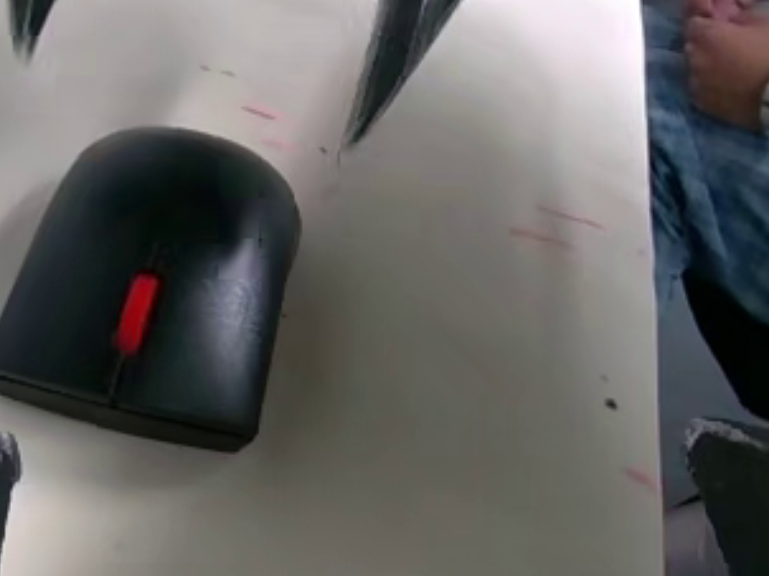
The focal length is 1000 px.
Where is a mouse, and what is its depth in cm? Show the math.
Location: (138, 323)
Edge pixels: (30, 253), (280, 308)
Size in the image = sqrt((280 - 30)**2 + (308 - 253)**2) = 256 px
Actual size ~ 5.6 cm
Distance = focal length * actual size / size in the image = 1000 * 5.6 / 256 = 21.9 cm
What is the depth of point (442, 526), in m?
0.209
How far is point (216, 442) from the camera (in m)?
0.206
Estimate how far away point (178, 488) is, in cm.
20.2
